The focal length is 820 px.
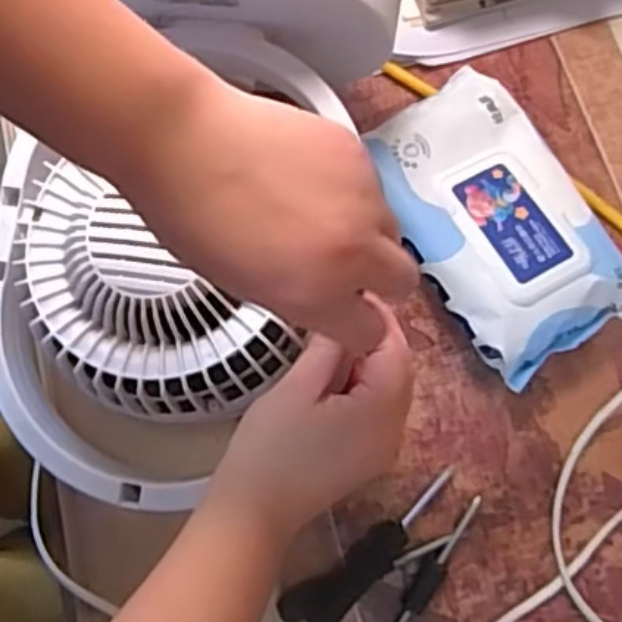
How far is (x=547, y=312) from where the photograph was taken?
1.673 ft

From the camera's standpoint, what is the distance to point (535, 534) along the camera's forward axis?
0.54 m

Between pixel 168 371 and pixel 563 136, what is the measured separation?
0.35 meters

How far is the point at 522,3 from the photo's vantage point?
2.015ft

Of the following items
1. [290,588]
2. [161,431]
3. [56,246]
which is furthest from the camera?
[161,431]

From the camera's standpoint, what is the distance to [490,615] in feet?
1.73

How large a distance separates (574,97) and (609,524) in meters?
0.30

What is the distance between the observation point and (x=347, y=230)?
0.29 m

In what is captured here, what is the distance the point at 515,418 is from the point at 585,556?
0.09 metres

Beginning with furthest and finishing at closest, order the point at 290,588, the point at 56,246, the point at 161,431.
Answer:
the point at 161,431 > the point at 290,588 > the point at 56,246

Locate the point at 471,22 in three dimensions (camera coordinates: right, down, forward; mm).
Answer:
(121, -218, 611)

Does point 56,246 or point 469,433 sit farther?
point 469,433

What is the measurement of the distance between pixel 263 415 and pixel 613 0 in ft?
1.48

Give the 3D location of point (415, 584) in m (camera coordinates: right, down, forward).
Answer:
(0.061, 0.163, 0.524)

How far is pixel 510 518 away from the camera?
0.54 meters

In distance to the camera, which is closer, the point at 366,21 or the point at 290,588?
the point at 366,21

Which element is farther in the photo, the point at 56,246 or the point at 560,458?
the point at 560,458

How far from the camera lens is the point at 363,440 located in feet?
1.25

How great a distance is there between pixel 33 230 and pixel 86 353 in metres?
0.07

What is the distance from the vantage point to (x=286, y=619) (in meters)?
0.51

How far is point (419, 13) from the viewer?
610mm

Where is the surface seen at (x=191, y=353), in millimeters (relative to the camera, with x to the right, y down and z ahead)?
(-61, 21, 418)

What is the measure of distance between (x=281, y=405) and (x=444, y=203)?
0.653 feet
